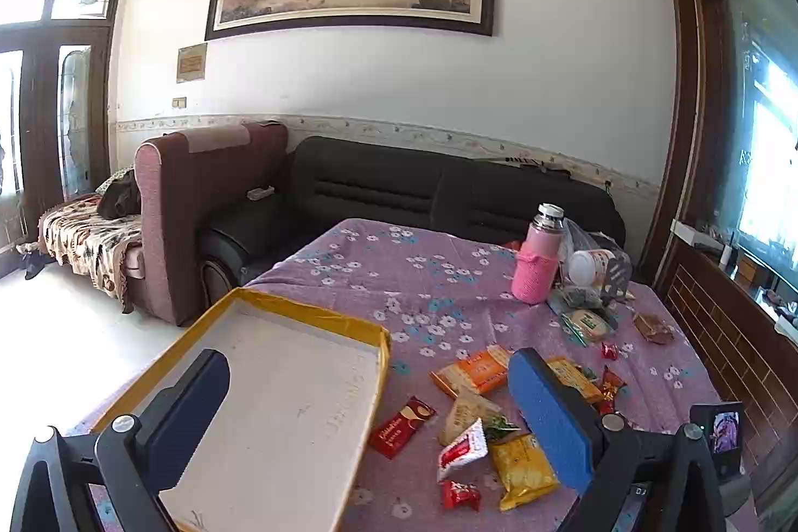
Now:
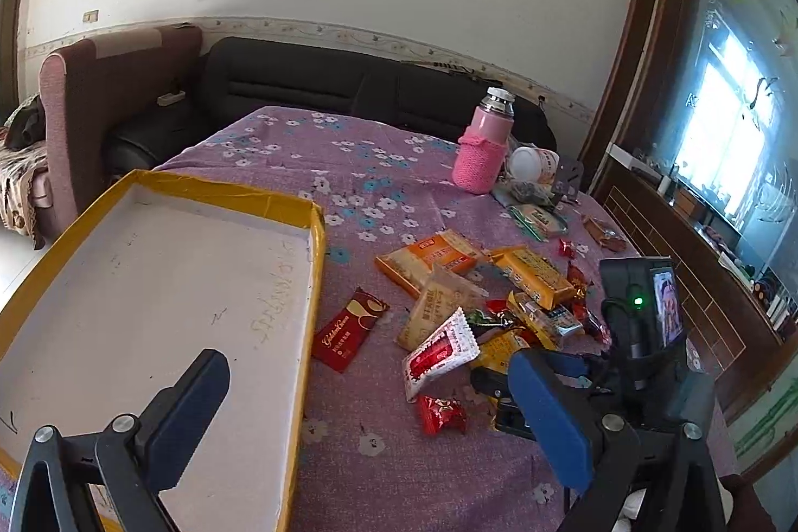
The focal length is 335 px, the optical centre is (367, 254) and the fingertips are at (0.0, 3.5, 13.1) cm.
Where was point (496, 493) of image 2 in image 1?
out of view
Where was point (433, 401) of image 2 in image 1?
[455, 484]
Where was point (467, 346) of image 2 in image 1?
[480, 447]
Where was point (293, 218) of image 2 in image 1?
[366, 338]
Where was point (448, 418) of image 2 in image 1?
[463, 498]
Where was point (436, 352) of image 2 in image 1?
[459, 449]
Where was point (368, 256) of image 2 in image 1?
[425, 370]
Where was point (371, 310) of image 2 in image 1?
[420, 414]
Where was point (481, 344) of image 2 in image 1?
[501, 444]
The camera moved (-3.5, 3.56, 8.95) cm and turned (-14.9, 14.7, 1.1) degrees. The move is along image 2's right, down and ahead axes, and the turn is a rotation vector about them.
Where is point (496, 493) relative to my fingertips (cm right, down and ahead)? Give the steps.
Same point in image 1: out of view, so can't triangulate
Depth by eye: about 17.3 cm
Right of the camera: about 8.8 cm
Down from the camera: about 16.4 cm
Offset = (right, down, depth) - fingertips = (8.8, 16.4, 17.3) - (0.0, 3.5, 13.1) = (8.8, 12.9, 4.2) cm
Between the fingers? no
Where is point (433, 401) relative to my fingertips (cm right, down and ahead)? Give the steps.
Same point in image 1: (455, 484)
Lens distortion: too large to triangulate
Depth by eye: about 22.0 cm
Right of the camera: about 4.8 cm
Down from the camera: about 10.6 cm
Offset = (right, down, depth) - fingertips = (4.8, 10.6, 22.0) - (0.0, 3.5, 13.1) = (4.8, 7.1, 8.9) cm
Between the fingers? no
